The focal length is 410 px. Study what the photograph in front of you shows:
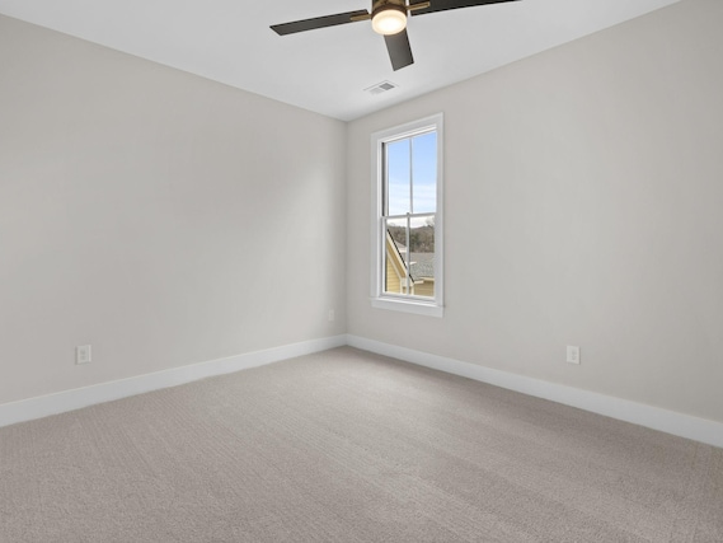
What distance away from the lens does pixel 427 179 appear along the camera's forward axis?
4.13 metres

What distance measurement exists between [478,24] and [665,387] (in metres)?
2.67

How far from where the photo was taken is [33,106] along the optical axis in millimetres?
2711

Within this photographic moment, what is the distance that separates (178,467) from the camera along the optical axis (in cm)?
215

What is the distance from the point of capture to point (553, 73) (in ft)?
10.4

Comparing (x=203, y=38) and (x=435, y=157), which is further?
(x=435, y=157)

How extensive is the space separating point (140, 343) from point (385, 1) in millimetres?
2949

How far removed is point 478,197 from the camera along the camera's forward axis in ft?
11.9

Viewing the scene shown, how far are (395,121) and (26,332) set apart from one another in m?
3.64

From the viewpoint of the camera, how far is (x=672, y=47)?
2622 millimetres

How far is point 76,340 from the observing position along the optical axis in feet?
9.59

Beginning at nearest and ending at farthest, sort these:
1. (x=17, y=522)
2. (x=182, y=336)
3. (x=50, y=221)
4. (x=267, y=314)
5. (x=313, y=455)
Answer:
(x=17, y=522) → (x=313, y=455) → (x=50, y=221) → (x=182, y=336) → (x=267, y=314)

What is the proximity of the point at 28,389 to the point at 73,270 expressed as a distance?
2.80 feet

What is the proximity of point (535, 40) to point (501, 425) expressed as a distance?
273cm

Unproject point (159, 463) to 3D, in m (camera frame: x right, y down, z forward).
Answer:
(-1.09, 1.04, 2.19)

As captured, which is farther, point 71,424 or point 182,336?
point 182,336

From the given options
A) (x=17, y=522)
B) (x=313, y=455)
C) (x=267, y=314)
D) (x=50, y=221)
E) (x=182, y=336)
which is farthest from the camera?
(x=267, y=314)

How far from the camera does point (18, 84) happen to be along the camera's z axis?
265cm

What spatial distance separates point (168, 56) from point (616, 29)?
3.27 metres

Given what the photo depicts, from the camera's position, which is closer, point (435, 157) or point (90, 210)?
point (90, 210)

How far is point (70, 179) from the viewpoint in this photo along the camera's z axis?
9.43 ft

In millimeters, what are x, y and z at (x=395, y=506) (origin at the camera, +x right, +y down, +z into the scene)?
(153, 1060, 1861)

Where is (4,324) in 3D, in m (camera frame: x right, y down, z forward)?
(-2.34, 0.35, 2.62)
